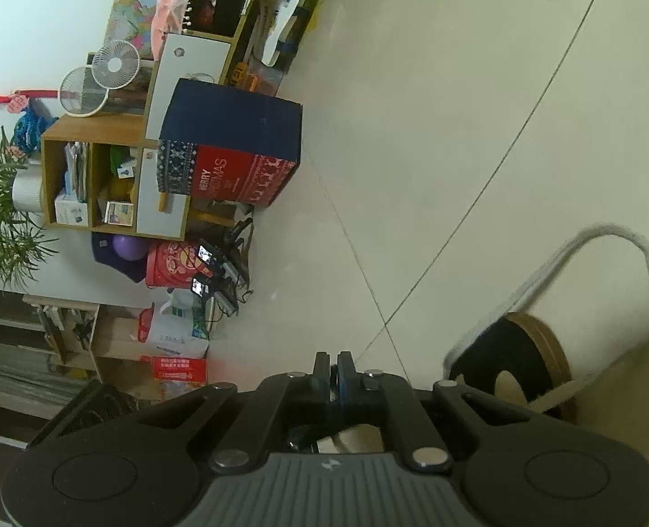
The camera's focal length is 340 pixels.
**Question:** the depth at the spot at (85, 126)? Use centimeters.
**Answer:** The depth is 94.1 cm.

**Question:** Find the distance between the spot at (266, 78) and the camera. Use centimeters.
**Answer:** Somewhere near 98.9 cm.

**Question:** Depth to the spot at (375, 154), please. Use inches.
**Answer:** Its depth is about 17.1 in.

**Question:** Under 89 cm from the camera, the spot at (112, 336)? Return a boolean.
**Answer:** false

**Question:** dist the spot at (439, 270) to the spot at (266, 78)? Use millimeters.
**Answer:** Just about 969 mm.

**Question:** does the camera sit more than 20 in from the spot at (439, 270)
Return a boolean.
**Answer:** false

